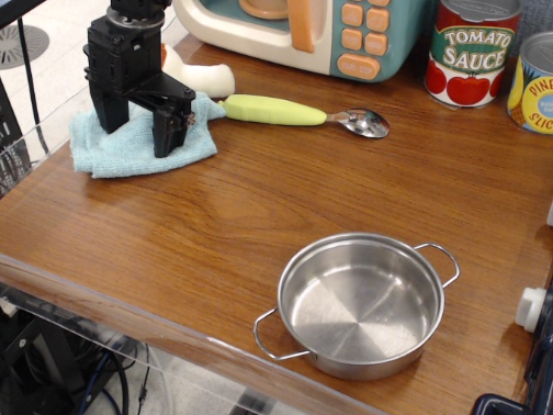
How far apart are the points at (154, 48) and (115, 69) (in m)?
0.037
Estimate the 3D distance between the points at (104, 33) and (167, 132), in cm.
8.6
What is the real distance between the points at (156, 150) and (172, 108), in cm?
4.4
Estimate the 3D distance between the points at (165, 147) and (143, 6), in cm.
10.9
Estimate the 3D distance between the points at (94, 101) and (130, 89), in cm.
6.0
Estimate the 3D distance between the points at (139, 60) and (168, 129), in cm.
5.4
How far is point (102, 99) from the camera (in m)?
0.524
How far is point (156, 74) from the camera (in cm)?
50.3
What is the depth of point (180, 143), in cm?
54.0
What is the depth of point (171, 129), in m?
0.508
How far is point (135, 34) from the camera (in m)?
0.461
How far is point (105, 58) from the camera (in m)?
0.463
